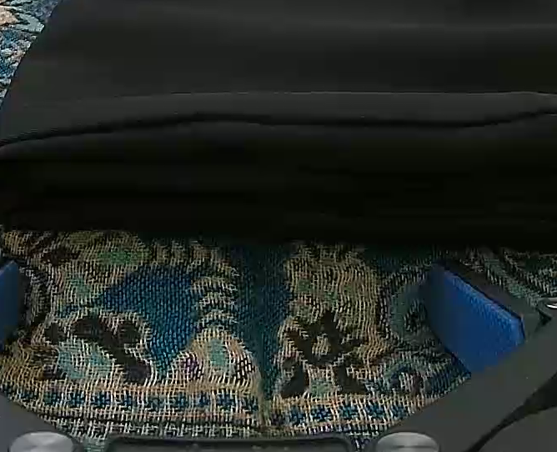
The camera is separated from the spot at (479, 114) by 148 mm.
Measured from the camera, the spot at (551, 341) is 86 mm away.
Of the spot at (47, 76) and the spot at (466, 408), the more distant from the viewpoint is the spot at (47, 76).
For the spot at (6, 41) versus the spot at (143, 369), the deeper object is the spot at (6, 41).
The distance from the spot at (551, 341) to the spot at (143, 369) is 87 mm.
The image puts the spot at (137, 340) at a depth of 140 mm.
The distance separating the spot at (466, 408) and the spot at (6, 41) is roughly 211 mm.
